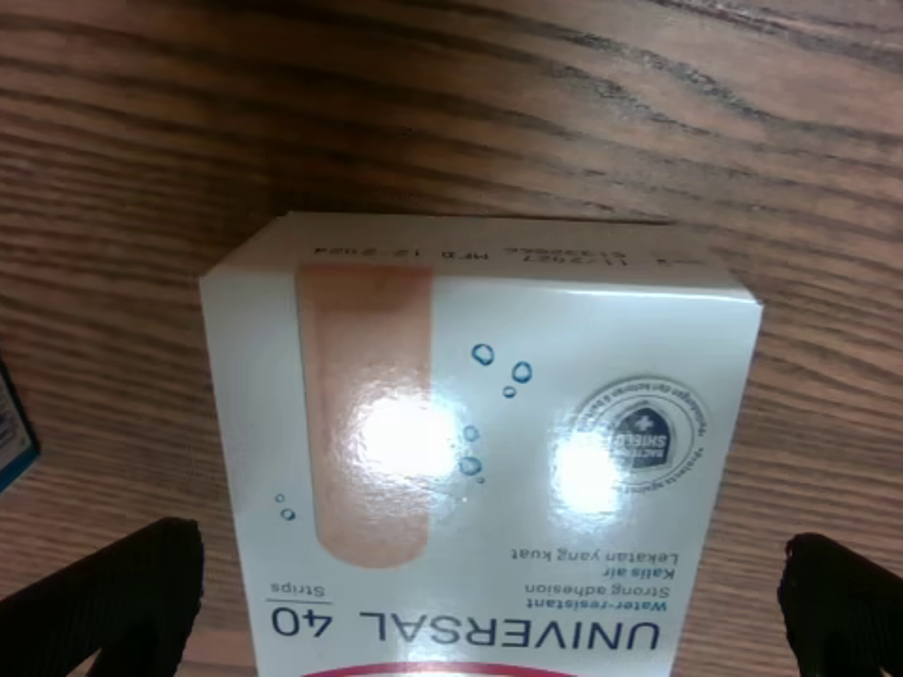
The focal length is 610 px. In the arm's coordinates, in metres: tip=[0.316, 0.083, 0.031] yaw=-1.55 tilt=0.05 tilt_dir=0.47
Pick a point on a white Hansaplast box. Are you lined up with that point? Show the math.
White Hansaplast box: pixel (480, 367)
Where the gripper would land: (484, 526)
Error right in the picture ~ 0.000 m
Error up in the picture ~ 0.029 m
Picture right, in the arm's axes = (cos(yaw), sin(yaw)) = (cos(-1.55), sin(-1.55)) = (0.021, -1.000)
Picture up, in the arm's axes = (-sin(yaw), cos(yaw)) = (1.000, 0.021)
Move = error right * picture right + error up * picture up = 0.000 * (0.021, -1.000) + 0.029 * (1.000, 0.021) = (0.029, 0.001) m
Goal = tip + move = (0.316, 0.083) + (0.029, 0.001) = (0.345, 0.084) m
Length of the move = sqrt(0.029**2 + 0.001**2) = 0.029 m
Lined up (within 0.02 m)? 0.029 >= 0.02, so no
